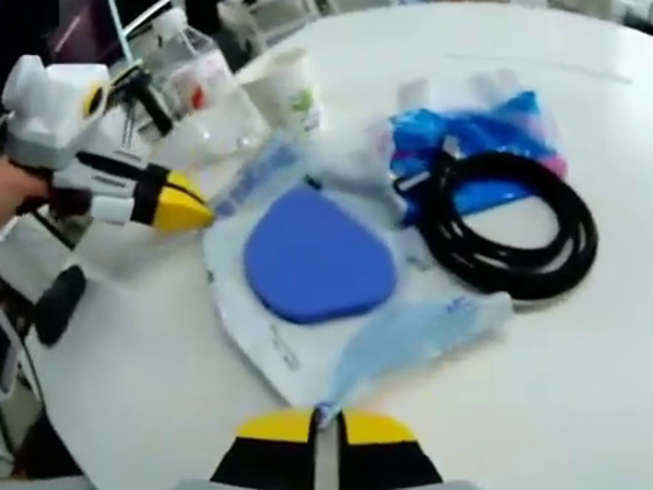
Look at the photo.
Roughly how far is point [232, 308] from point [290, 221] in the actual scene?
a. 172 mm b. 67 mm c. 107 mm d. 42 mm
b.

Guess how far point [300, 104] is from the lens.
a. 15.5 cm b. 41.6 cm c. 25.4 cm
c.

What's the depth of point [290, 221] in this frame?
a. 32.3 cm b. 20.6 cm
b.

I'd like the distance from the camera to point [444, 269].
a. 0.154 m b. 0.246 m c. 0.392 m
a.

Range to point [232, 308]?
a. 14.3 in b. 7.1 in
b.

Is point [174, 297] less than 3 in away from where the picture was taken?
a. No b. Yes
a.

